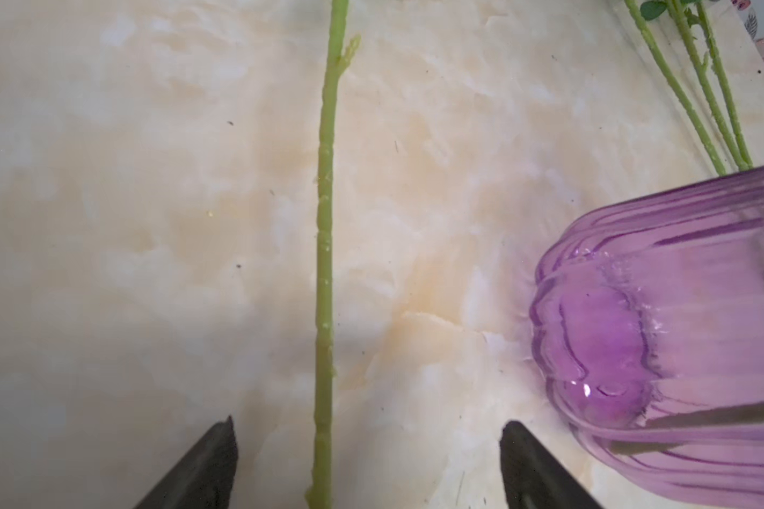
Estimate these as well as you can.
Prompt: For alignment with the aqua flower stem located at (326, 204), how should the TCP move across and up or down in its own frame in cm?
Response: left: 1.6, then up: 3.9

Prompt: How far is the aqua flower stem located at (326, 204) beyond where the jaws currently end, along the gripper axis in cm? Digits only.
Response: 6.2

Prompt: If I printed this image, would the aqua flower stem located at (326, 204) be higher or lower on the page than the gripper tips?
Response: higher

